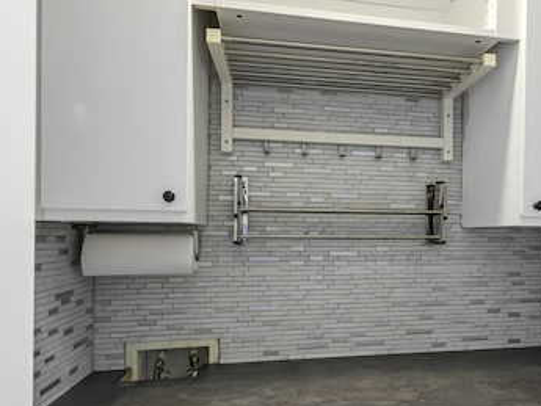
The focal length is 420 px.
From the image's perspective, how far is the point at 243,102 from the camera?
165 centimetres

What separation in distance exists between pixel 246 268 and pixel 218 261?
0.11 meters

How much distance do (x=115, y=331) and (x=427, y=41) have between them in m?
1.44

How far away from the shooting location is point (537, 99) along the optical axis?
4.06 ft

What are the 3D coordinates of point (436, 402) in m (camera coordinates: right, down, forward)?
(0.47, 0.56, 1.07)

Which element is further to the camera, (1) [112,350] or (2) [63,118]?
(1) [112,350]

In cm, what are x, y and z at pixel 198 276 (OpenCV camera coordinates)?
(-25, 28, 160)

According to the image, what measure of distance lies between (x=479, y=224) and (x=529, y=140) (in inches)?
14.9

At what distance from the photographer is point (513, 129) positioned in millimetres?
1280

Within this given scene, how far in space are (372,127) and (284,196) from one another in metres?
0.45

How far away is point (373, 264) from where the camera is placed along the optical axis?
64.0 inches

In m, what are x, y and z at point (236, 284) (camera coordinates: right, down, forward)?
(-0.12, 0.31, 1.60)

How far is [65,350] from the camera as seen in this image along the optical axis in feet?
4.52

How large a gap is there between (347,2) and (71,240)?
128 cm

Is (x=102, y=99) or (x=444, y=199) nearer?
(x=102, y=99)

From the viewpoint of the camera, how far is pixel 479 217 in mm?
1470

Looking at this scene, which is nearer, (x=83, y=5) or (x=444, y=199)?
(x=83, y=5)

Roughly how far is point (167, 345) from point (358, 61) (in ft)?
3.92

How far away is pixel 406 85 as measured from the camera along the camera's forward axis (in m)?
1.57

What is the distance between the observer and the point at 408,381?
4.12 ft

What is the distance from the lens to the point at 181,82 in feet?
4.03
